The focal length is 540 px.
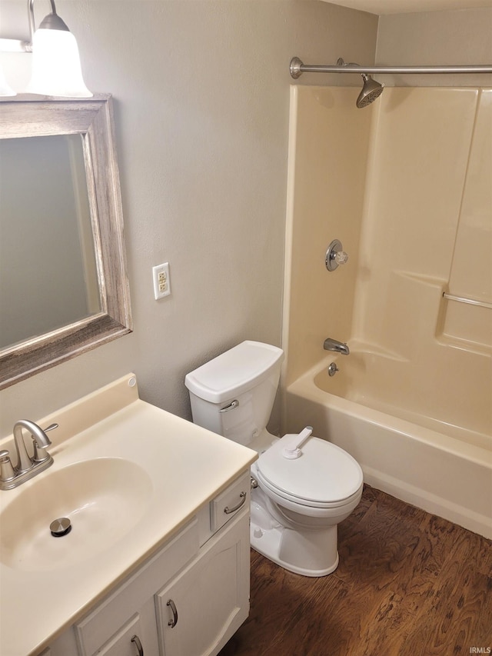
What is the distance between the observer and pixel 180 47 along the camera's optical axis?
5.10 ft

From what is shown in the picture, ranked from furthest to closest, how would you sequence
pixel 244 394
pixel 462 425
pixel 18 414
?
pixel 462 425
pixel 244 394
pixel 18 414

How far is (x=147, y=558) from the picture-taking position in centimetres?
123

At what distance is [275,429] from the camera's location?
2.57 m

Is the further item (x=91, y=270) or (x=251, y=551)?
(x=251, y=551)

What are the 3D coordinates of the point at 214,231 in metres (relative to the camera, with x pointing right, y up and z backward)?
(-0.11, 0.34, -1.87)

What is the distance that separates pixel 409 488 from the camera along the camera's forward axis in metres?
2.34

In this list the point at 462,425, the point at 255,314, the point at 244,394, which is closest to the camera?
the point at 244,394

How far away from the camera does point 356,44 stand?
2359 mm

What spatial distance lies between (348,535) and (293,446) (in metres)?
0.52

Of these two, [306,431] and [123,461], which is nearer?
[123,461]

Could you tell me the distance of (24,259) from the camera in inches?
53.4

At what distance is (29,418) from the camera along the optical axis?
145 cm

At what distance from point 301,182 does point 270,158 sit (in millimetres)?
217

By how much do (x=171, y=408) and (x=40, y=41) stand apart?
3.97ft

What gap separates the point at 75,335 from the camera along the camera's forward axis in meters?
1.51

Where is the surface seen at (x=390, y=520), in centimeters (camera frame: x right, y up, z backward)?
(62, -82, -229)

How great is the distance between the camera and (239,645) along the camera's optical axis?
1.79 metres

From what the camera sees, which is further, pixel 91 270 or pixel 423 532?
pixel 423 532

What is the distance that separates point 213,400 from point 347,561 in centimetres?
89

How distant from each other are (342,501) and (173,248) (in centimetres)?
102

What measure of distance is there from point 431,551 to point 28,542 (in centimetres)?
155

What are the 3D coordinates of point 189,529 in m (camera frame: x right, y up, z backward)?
(-0.14, -0.51, -1.35)
